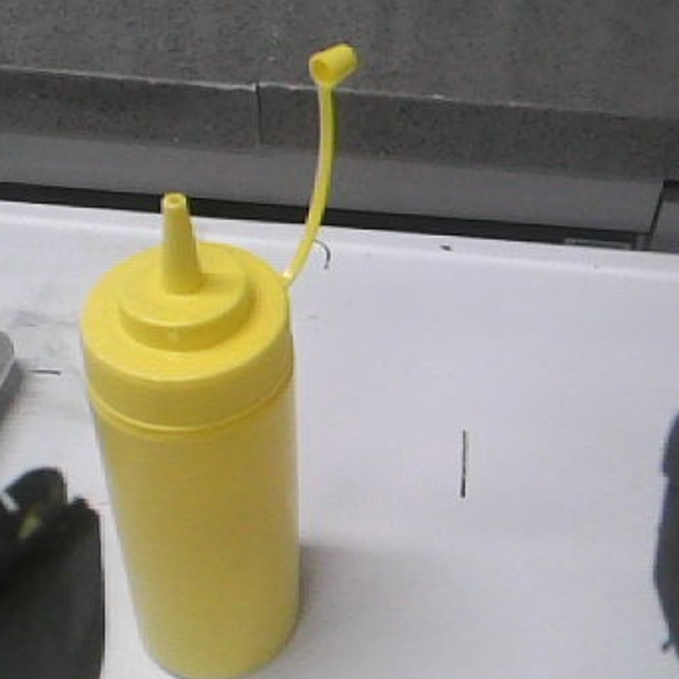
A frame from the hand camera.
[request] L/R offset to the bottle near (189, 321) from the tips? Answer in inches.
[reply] left: 1.9
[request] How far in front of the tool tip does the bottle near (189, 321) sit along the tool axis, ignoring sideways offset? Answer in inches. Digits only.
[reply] 5.6
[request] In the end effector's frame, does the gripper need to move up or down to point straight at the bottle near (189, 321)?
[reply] down
